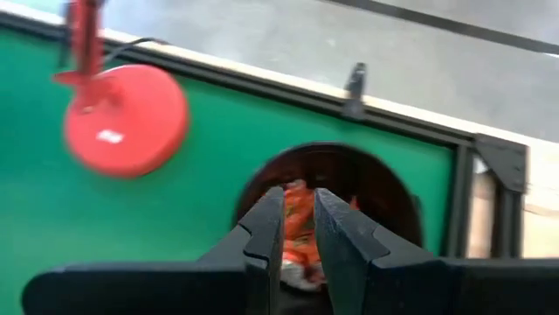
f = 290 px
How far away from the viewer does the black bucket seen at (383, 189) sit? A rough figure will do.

approx. 25 centimeters

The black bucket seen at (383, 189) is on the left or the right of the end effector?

right

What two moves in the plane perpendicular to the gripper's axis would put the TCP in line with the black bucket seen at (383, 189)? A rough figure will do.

right by 8 centimeters and down by 6 centimeters

